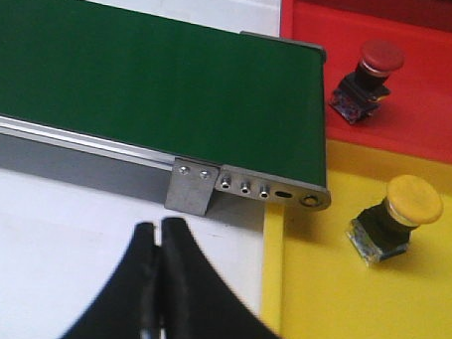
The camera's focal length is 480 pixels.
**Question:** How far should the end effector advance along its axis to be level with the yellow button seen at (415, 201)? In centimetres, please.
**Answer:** approx. 19.7 cm

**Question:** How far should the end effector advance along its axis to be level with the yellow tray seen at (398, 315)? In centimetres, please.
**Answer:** approx. 18.5 cm

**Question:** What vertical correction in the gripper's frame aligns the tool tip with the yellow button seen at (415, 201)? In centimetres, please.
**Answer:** 9.6 cm down

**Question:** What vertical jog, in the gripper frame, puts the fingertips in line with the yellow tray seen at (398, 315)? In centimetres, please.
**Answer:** 18.4 cm down

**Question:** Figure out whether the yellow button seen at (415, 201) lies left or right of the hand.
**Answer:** right

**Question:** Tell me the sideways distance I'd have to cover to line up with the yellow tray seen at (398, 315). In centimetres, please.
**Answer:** 17.4 cm to the right

